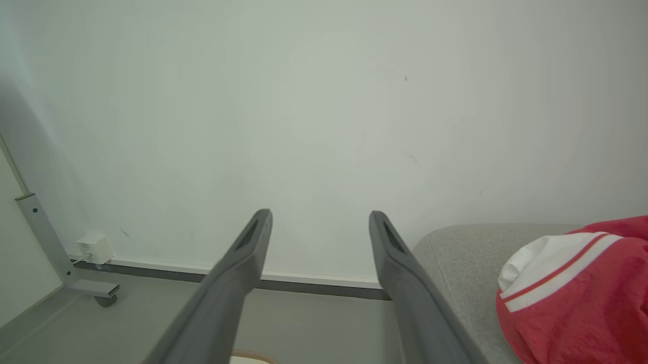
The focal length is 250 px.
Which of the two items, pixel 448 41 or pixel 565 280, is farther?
pixel 448 41

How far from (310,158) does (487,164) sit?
39.6 cm

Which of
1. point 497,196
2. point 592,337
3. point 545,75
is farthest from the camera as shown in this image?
point 497,196

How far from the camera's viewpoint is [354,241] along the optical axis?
676mm

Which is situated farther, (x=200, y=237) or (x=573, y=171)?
(x=200, y=237)

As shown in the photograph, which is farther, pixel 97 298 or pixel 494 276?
pixel 97 298

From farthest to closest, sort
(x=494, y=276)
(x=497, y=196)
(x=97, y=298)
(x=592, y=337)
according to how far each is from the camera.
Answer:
(x=97, y=298) > (x=497, y=196) > (x=494, y=276) > (x=592, y=337)

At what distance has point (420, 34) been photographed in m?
0.458

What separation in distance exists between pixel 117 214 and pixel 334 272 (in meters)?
0.727

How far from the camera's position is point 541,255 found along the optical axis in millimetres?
217

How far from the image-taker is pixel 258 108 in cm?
57.2

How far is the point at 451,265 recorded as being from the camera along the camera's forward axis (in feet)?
1.222

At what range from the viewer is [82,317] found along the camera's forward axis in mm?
723

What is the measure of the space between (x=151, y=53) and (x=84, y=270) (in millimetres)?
855

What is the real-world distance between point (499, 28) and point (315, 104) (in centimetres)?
37.2

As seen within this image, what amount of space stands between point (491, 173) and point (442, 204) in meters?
0.121

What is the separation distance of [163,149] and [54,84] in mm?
364

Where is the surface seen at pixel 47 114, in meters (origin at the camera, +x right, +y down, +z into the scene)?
(-0.814, -0.259, 0.683)

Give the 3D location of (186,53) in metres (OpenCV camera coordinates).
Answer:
(-0.312, -0.338, 0.550)

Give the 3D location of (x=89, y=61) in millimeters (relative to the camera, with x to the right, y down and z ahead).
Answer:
(-594, -360, 597)

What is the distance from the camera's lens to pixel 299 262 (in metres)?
0.741

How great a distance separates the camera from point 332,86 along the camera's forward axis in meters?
0.525

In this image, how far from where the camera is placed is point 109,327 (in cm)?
69.2
